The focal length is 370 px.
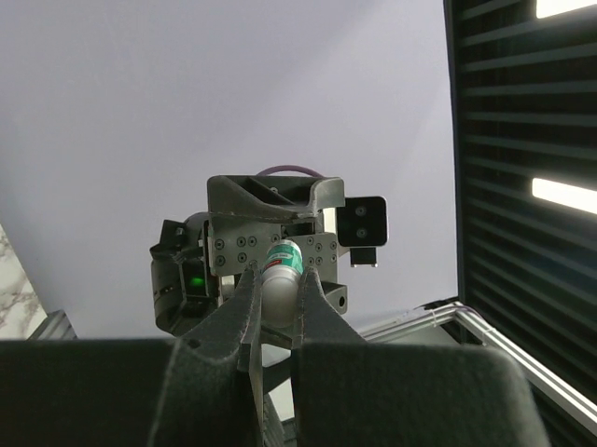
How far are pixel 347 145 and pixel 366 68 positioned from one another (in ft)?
0.527

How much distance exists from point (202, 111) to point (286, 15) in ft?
0.801

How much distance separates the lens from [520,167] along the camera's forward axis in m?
2.509

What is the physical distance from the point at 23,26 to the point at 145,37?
19.6 cm

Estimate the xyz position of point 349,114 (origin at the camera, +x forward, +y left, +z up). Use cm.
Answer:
(77.3, -10.1, 24.1)

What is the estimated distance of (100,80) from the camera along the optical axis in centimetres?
66.7

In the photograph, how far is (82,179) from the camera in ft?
2.324

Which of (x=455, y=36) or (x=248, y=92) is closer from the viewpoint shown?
(x=248, y=92)

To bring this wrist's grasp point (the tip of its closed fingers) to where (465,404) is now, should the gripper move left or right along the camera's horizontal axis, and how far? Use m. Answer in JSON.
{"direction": "right", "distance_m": 0.021}

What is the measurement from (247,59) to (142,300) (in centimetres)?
56.0

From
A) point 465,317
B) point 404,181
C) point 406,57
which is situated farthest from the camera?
point 465,317

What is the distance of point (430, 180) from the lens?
0.859 m

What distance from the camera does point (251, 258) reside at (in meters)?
0.232

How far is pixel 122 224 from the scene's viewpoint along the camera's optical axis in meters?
0.752

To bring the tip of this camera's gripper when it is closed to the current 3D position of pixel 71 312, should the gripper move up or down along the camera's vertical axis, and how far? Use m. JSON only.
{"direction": "down", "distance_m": 0.166}

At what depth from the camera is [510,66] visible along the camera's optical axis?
7.392 ft

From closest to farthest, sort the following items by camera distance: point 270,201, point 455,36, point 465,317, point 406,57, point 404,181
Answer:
point 270,201 → point 406,57 → point 404,181 → point 465,317 → point 455,36

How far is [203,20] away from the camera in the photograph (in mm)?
671

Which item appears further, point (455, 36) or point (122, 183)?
point (455, 36)

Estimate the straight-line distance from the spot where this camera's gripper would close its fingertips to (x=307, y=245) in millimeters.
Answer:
110

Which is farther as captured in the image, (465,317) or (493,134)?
(493,134)

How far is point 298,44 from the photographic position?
0.714 meters

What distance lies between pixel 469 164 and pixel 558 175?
0.730m

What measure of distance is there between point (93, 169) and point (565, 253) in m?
2.758

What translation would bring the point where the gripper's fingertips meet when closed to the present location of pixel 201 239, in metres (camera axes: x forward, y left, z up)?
(0.147, 0.075, 0.009)

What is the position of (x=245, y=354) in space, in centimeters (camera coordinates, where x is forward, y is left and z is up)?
(6.4, 1.0, -2.2)

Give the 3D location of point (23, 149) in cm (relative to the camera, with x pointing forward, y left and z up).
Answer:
(67.1, 51.6, 14.6)
